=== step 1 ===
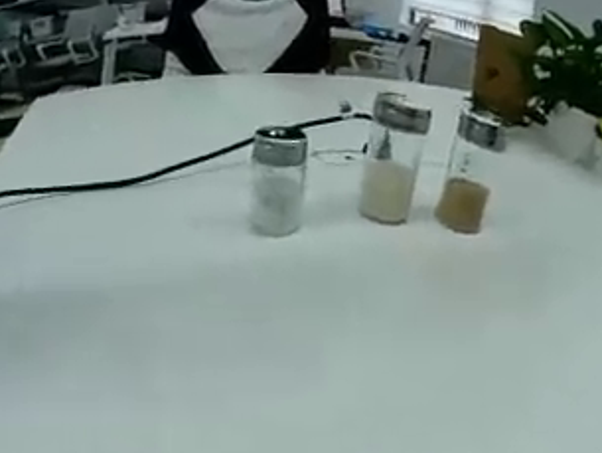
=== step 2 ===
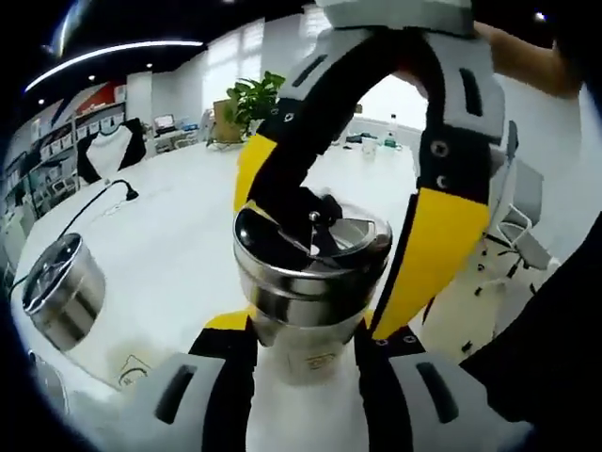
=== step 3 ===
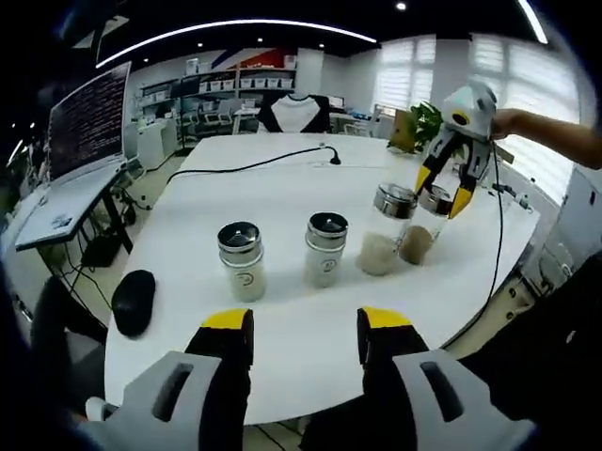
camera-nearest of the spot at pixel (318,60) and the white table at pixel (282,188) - the white table at pixel (282,188)
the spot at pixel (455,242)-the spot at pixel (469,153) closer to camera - the spot at pixel (469,153)
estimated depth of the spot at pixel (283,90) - 396.4 cm
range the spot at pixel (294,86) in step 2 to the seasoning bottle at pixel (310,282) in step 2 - 8.7 cm
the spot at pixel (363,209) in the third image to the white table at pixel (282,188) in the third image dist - 19.8 cm
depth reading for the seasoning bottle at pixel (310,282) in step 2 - 5.4 cm
